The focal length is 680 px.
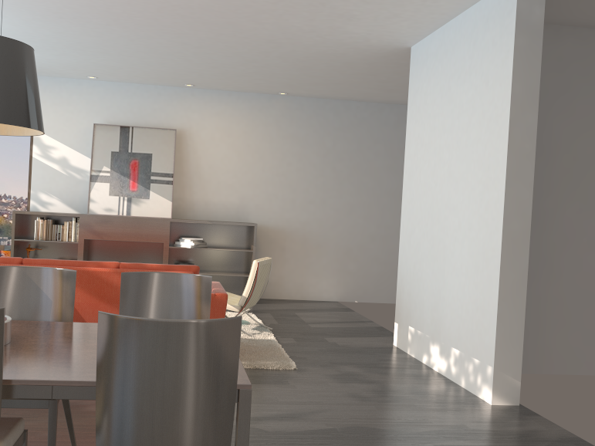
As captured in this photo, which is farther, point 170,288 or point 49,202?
point 49,202

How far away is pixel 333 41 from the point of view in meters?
7.17

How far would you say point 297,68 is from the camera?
8558 millimetres

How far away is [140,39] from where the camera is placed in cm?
747

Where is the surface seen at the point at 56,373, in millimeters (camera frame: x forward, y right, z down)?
(2360, -845, 529)

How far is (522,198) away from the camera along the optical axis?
5108 millimetres

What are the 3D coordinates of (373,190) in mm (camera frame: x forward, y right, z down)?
(10844, 1198, -516)

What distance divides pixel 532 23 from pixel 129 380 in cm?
419

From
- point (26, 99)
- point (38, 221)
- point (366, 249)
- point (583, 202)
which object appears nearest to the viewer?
point (26, 99)

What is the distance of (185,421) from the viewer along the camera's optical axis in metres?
2.19

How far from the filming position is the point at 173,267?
5.60 meters

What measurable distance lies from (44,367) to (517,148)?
3.82 m

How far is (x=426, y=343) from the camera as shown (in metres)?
6.40

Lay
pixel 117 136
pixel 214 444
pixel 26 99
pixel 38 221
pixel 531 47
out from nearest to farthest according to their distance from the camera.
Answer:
pixel 214 444
pixel 26 99
pixel 531 47
pixel 38 221
pixel 117 136

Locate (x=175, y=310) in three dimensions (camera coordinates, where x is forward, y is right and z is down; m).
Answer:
(3.66, -0.66, 0.47)

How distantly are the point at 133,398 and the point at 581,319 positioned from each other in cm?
524

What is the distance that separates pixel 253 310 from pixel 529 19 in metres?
5.41

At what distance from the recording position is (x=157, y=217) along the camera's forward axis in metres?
9.88

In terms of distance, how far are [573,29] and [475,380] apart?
3289 millimetres

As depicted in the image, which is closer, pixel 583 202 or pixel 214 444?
pixel 214 444

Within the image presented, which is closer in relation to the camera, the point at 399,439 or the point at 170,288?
the point at 170,288

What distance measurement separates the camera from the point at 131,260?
375 inches

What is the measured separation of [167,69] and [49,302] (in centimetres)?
598
